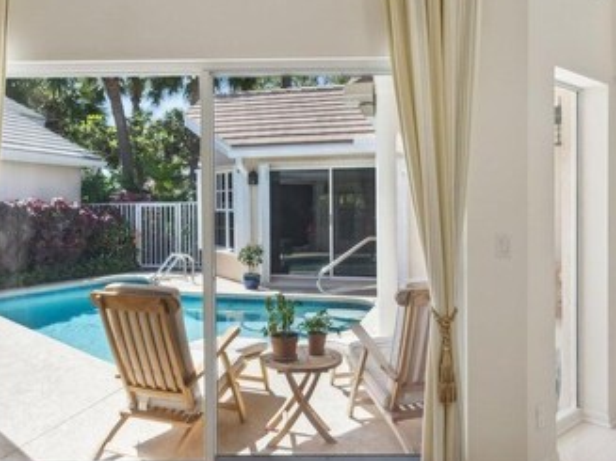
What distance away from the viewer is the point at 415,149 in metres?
3.54

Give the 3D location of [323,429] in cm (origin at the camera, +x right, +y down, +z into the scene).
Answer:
(7, 100, 388)

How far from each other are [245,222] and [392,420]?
1.24 meters

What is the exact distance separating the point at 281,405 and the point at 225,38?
73.6 inches

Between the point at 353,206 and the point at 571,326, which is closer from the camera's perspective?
the point at 353,206

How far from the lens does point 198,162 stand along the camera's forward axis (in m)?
3.74

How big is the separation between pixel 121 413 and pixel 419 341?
60.8 inches

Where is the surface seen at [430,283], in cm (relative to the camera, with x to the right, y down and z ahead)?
(58, 25, 360)

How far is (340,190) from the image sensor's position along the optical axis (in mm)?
3815

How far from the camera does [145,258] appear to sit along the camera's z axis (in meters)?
3.76

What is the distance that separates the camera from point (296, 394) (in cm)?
388

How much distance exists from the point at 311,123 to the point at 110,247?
1193 millimetres

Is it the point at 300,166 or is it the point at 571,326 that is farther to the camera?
the point at 571,326

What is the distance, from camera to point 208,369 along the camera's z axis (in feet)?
12.5

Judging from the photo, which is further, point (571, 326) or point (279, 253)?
point (571, 326)

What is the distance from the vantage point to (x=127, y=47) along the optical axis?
11.6 feet

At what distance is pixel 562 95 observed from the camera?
4.50 m

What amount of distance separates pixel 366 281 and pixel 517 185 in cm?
89

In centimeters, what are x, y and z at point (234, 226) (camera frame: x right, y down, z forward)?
(-37, -2, 378)

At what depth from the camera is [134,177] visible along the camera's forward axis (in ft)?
12.2

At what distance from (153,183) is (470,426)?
1950 mm
